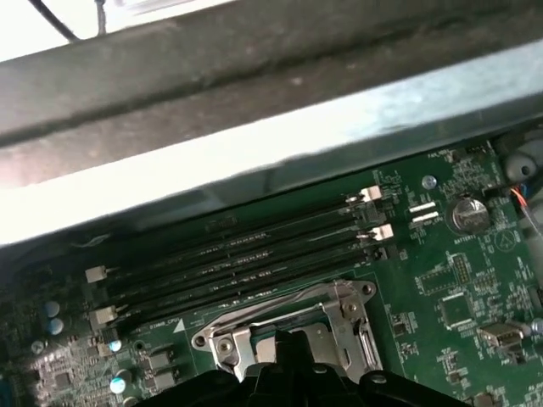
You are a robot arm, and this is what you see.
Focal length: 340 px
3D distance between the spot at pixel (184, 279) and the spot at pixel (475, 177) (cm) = 17.3
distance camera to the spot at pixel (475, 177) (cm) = 19.1
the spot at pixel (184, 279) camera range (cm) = 17.9
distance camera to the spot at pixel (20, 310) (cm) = 17.6
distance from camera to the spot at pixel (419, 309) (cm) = 18.4
